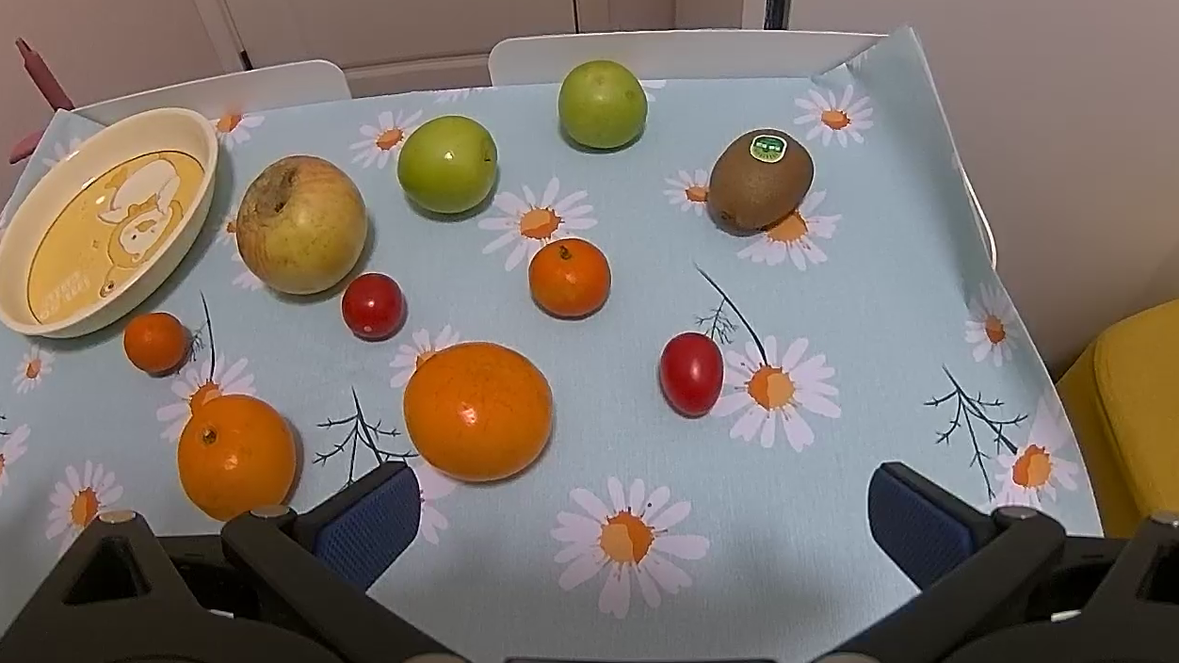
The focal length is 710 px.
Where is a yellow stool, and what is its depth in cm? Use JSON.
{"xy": [1170, 430], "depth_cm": 62.0}
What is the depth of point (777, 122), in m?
0.430
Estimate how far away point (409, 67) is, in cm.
143.1
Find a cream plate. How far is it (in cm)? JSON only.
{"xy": [113, 218], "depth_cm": 39.6}
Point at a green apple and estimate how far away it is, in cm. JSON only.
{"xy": [448, 163], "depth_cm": 35.7}
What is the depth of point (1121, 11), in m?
0.468
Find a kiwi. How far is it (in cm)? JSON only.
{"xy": [762, 175], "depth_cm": 35.7}
